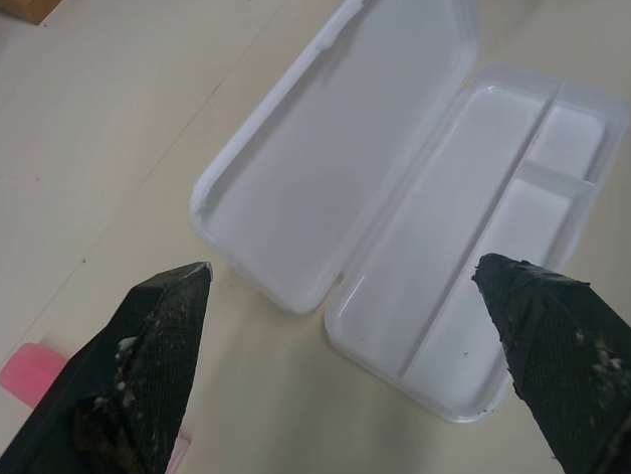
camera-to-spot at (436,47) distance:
8.5 inches.
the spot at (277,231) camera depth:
6.6 inches.
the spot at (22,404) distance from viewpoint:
8.4 inches.
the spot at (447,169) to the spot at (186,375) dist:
7.3 inches.
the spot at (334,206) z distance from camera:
7.5 inches.
